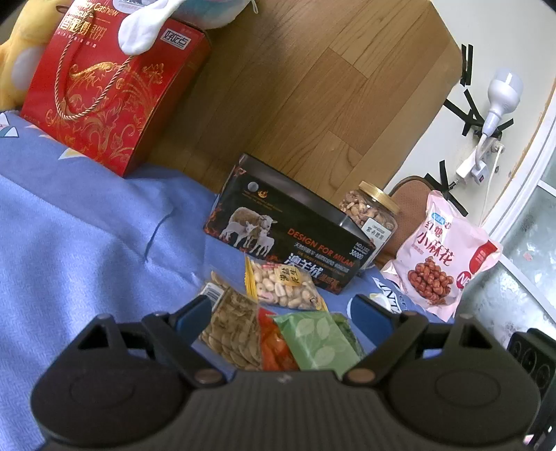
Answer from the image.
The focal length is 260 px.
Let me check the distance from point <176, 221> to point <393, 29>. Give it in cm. 46.5 cm
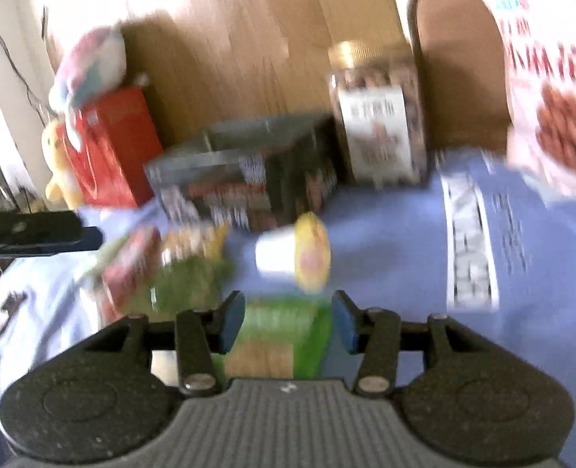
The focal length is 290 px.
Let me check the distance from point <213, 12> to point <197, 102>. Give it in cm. 15.5 cm
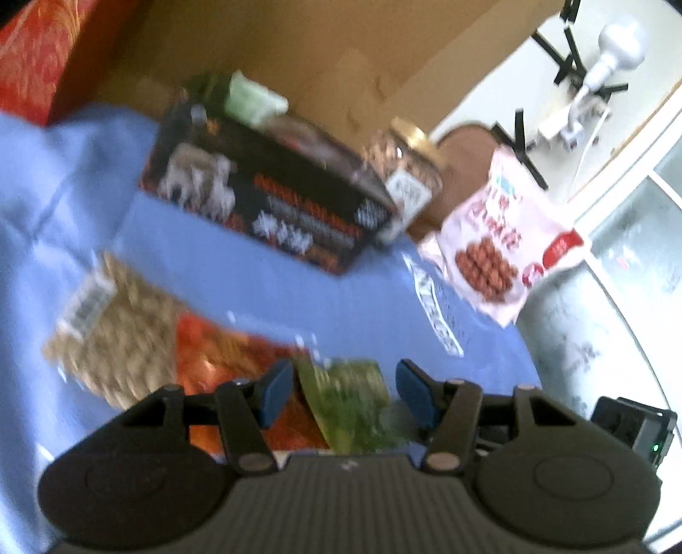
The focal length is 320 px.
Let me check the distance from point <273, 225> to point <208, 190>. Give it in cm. 6.0 cm
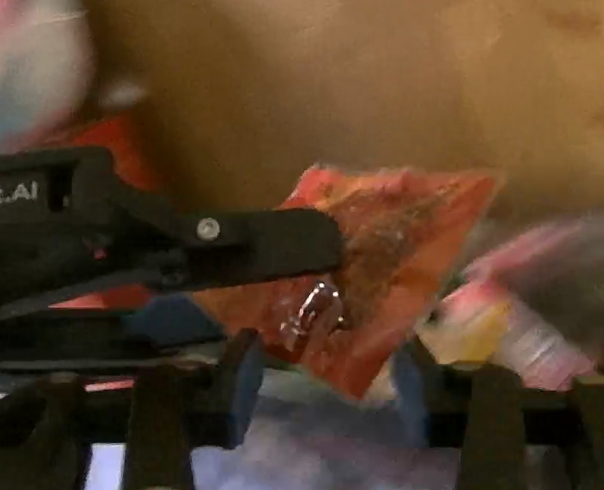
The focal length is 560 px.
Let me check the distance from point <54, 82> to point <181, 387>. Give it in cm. 32.9 cm
